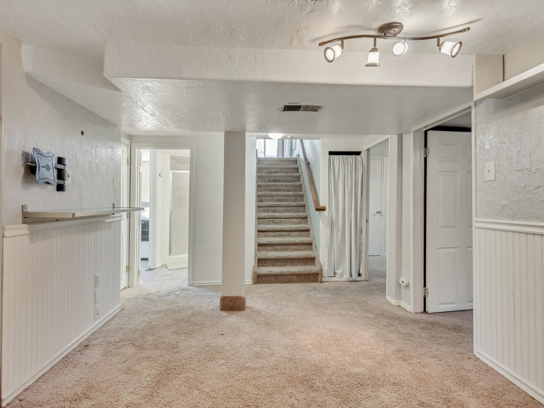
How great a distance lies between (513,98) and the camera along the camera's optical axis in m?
1.78

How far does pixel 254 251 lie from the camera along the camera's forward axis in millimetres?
4076

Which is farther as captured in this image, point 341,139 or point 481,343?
point 341,139

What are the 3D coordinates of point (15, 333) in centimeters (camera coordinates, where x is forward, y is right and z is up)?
(165, -147, -74)

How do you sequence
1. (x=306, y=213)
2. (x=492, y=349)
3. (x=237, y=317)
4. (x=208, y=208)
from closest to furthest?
(x=492, y=349)
(x=237, y=317)
(x=208, y=208)
(x=306, y=213)

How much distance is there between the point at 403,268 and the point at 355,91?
206cm

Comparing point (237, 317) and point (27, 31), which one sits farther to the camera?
point (237, 317)

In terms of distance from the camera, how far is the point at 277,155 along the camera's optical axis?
7816mm

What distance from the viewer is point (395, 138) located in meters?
3.19

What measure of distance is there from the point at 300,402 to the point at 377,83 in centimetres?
193

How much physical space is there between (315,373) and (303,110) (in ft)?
6.23

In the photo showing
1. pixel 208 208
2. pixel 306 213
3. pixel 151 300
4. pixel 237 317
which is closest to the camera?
pixel 237 317

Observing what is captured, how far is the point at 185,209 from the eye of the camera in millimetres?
5174

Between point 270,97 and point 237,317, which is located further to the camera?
point 237,317

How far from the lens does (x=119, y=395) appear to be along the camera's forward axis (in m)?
1.64

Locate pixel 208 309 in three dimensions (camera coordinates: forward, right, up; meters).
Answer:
(3.00, -0.66, -1.10)

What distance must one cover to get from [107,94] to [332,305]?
2828mm

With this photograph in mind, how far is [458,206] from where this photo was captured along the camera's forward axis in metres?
2.94

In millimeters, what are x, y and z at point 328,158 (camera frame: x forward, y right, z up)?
(4284, 849, 685)

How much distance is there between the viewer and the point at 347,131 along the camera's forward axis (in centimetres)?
301

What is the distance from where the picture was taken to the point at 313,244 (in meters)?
4.42

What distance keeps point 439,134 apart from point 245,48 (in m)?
2.16

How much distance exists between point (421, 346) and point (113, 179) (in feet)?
10.2
